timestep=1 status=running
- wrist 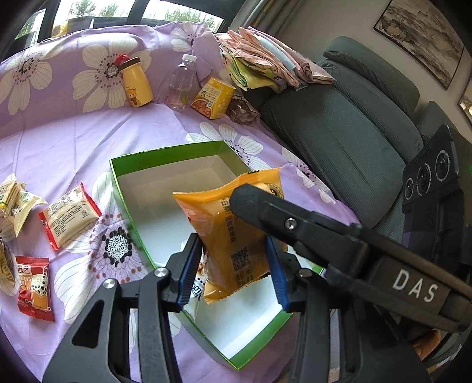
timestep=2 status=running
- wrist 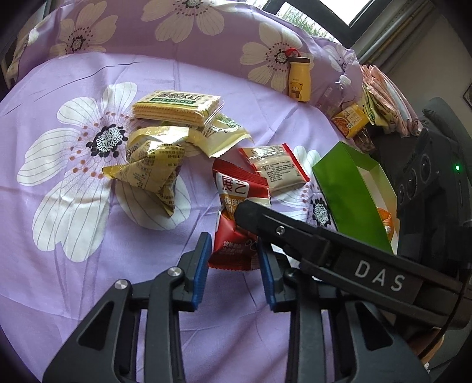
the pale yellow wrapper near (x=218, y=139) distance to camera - 0.19 m
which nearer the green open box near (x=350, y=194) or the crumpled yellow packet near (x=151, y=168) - The crumpled yellow packet
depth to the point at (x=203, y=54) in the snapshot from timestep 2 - 0.35 m
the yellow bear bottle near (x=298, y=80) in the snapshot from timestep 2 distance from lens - 0.42 m
